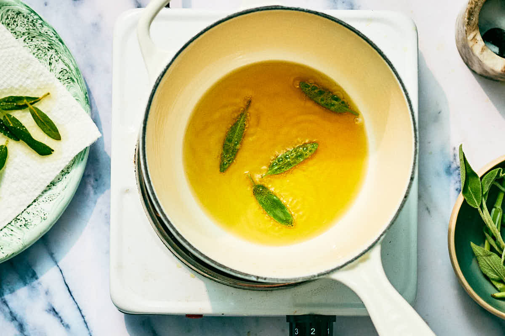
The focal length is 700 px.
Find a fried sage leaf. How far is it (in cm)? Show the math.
Pixel: (234, 139)
Edge pixels: (221, 171), (249, 98)
Size in the image = √((249 - 221)² + (171 - 98)²) = 78 px
Real size ≈ 6.1 cm
Depth = focal length · real size / size in the image = 700 · 6.1 / 78 = 54.7 cm
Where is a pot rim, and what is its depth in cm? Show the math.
Pixel: (153, 192)
Edge pixels: (174, 233), (381, 52)
Size in the image = √((381 - 174)² + (233 - 52)²) = 275 px
Real size ≈ 18.5 cm
Depth = focal length · real size / size in the image = 700 · 18.5 / 275 = 47.1 cm
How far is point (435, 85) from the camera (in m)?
0.624
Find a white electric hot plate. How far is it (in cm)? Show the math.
Pixel: (188, 281)
Edge pixels: (110, 266), (415, 77)
Size in the image = √((415 - 110)² + (266 - 77)²) = 359 px
Real size ≈ 28.6 cm
Depth = focal length · real size / size in the image = 700 · 28.6 / 359 = 55.8 cm
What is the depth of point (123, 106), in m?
0.567
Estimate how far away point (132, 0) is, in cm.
63.7
